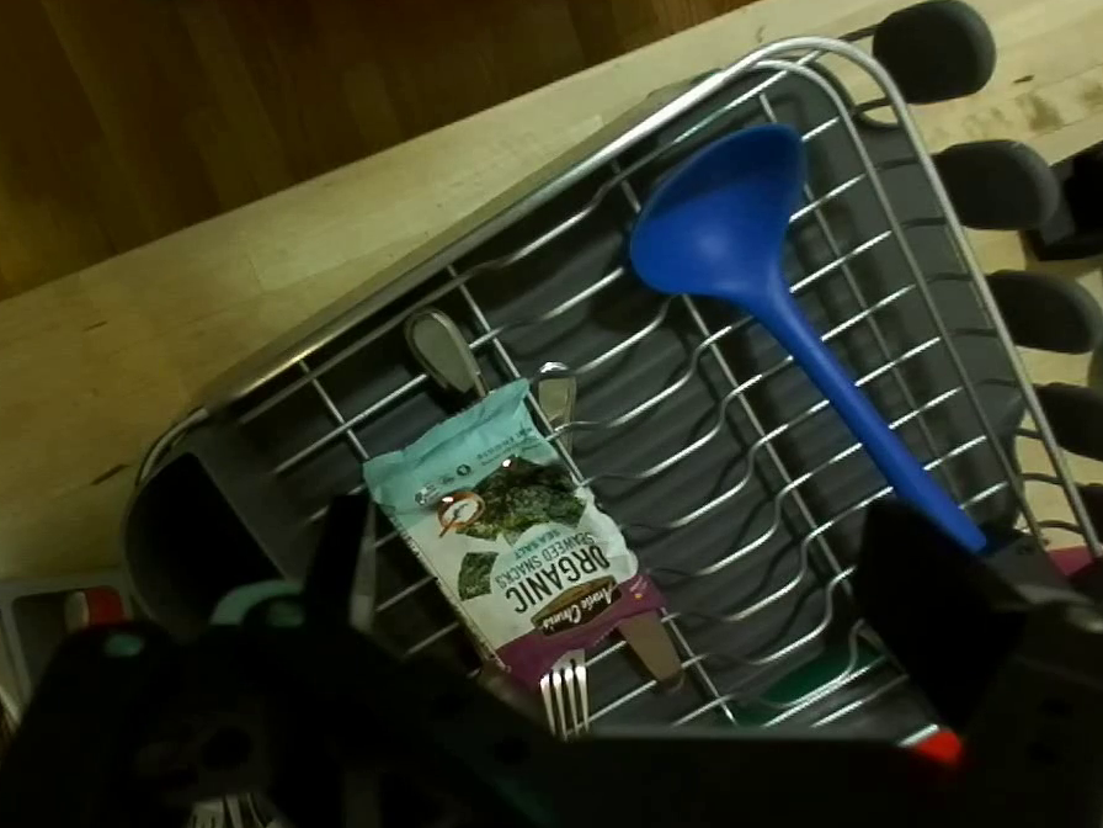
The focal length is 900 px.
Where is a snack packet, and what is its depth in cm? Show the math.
Position in the image: (509, 530)
Endpoints: (440, 424), (581, 648)
Span in the image = √((581 − 440)² + (648 − 424)²) = 265 px
Physical span ≈ 12.9 cm
Distance from the camera = focal length × physical span / span in the image = 900 × 12.9 / 265 = 43.8 cm
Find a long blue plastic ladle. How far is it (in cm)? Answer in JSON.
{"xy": [710, 228], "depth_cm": 42.0}
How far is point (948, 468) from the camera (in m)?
0.488
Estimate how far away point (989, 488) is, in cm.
49.0
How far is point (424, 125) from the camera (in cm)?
141.8
